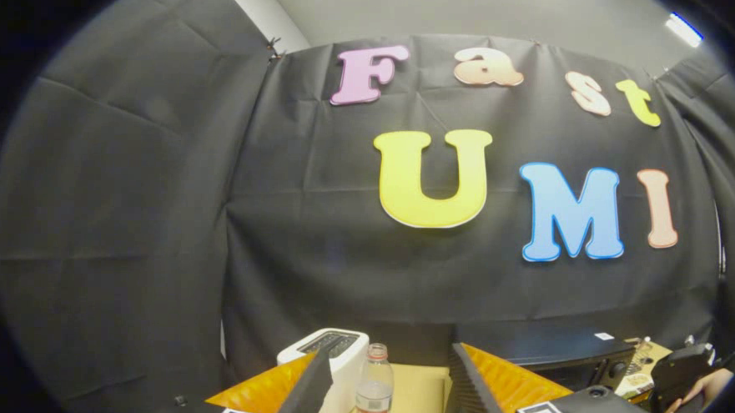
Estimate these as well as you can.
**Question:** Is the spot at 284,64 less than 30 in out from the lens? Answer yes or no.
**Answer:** no

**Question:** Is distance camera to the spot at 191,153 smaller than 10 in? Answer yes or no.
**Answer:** no

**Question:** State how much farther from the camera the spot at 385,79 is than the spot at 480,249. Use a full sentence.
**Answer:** The front-to-back separation from the spot at 480,249 back to the spot at 385,79 is 9.7 in.

